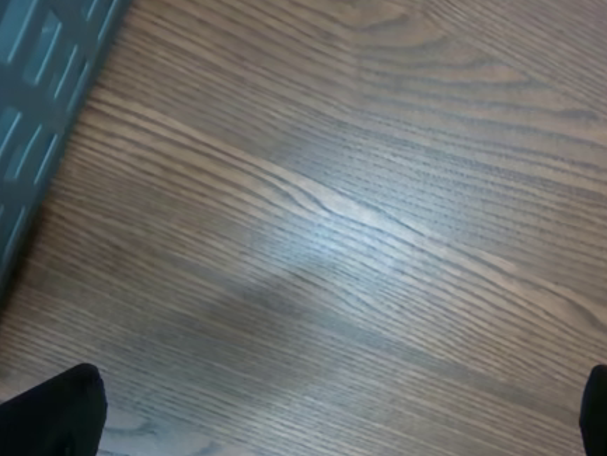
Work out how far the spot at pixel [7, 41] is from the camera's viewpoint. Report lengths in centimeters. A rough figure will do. 15 cm
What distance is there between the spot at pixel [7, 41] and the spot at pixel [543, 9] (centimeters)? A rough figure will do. 30 cm
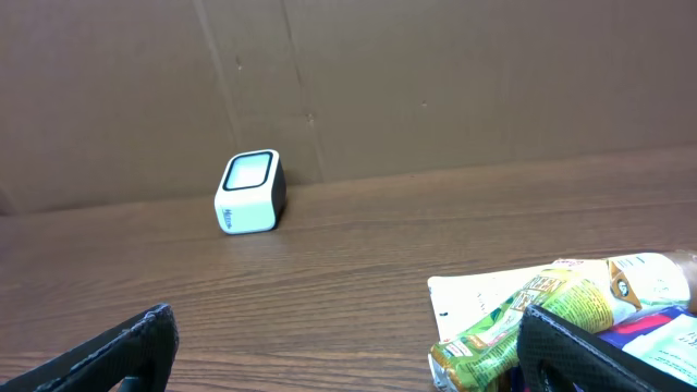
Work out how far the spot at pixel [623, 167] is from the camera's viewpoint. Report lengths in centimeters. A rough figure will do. 51 cm
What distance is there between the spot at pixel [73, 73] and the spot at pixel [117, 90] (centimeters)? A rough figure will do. 9 cm
